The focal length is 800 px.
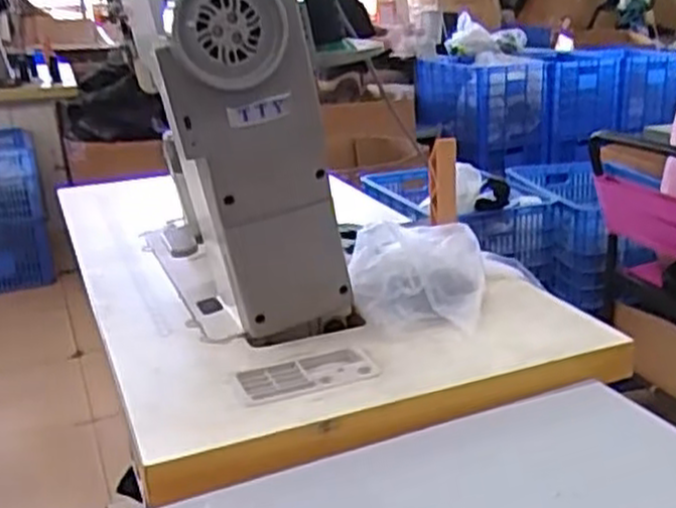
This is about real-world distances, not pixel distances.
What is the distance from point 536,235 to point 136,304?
4.962 feet

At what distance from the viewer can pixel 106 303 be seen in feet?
3.663

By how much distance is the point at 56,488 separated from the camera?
85.45 inches

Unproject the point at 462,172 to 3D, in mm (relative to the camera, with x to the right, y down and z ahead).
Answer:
(352, -225, 2206)

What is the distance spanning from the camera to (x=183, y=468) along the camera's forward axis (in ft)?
2.391

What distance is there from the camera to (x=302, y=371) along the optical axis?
2.848 ft

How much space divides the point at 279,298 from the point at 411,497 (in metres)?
0.359

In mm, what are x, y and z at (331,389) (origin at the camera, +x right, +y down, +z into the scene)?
(-5, 141, 826)

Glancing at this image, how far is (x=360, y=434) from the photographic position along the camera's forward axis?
78.2 cm

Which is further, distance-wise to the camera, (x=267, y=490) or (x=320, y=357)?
(x=320, y=357)

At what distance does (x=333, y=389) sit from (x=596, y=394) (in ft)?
0.973

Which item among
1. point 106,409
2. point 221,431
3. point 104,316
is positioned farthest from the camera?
point 106,409

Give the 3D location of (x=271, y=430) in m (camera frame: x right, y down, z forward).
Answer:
(-0.061, 0.168, 0.759)

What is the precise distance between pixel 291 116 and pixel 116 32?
46.5 cm

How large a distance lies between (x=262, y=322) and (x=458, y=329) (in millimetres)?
232

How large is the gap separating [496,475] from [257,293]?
400mm

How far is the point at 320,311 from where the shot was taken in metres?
0.962

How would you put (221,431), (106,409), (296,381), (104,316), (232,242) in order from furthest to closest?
(106,409) > (104,316) > (232,242) > (296,381) > (221,431)

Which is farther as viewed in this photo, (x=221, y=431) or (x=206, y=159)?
(x=206, y=159)

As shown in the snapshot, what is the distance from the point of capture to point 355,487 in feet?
2.323

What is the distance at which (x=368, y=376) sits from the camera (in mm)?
846

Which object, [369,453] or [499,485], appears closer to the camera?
[499,485]

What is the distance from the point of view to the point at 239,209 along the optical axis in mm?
895
